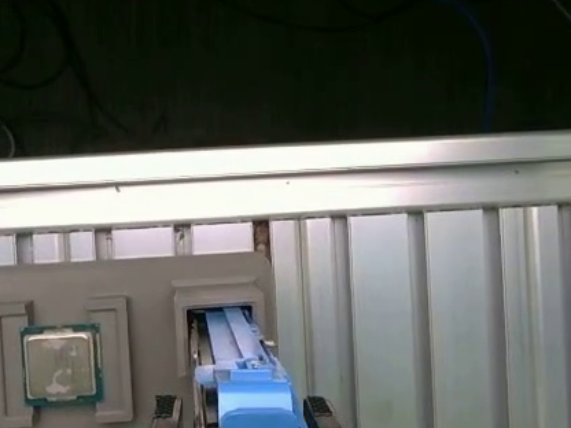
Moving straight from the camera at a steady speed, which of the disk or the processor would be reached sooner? the disk
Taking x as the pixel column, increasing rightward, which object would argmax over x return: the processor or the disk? the disk
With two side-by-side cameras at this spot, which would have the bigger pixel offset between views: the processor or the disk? the disk
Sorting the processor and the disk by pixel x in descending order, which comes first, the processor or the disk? the disk
